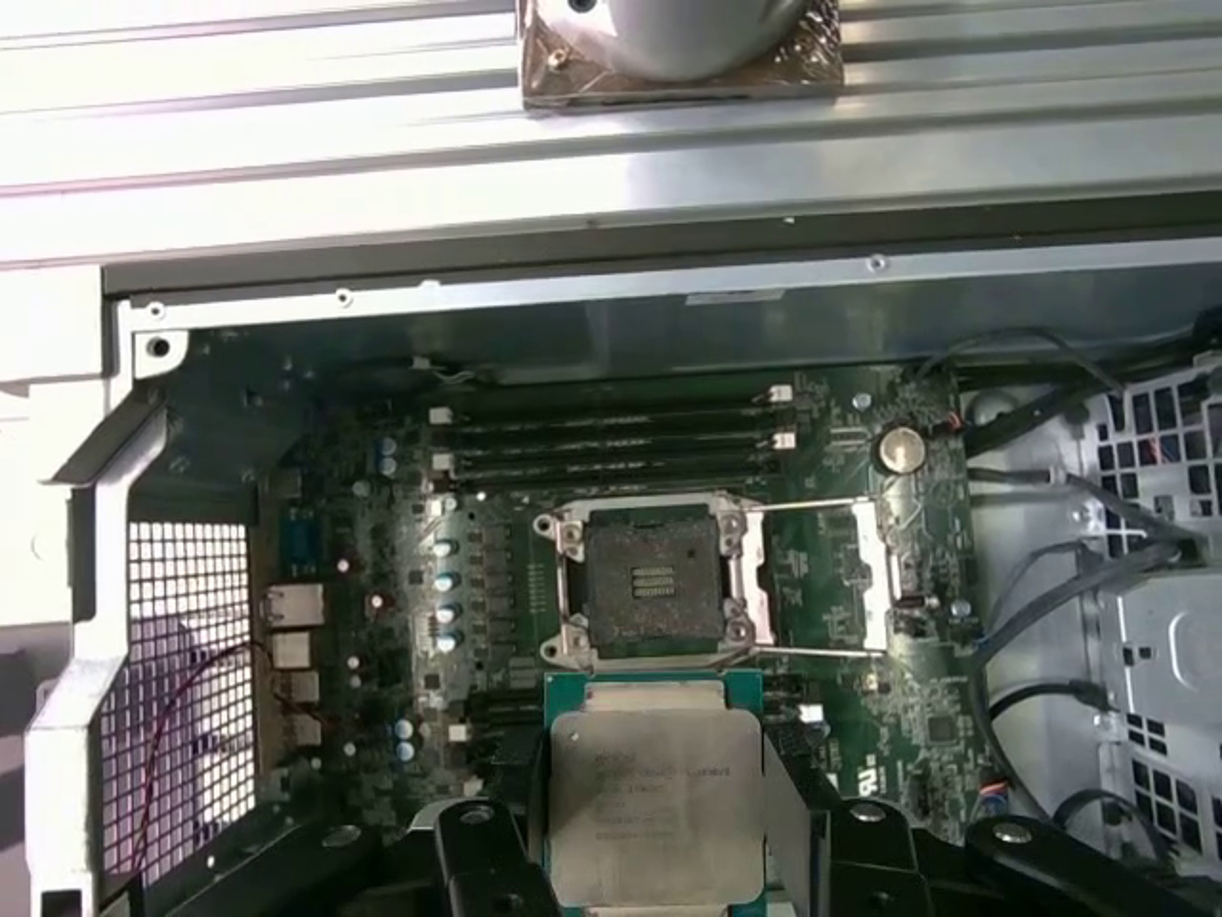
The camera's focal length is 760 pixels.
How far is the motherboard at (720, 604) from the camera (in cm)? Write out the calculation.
Physical size ≈ 30.6 cm
Opposite edges: (264, 611), (980, 601)
Size in the image = sqrt((980 - 264)^2 + (611 - 601)^2) = 716 px
Distance = focal length * physical size / size in the image = 760 * 30.6 / 716 = 32.5 cm
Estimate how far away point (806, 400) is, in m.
0.341
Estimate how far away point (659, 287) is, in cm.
19.5
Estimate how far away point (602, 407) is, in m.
0.341
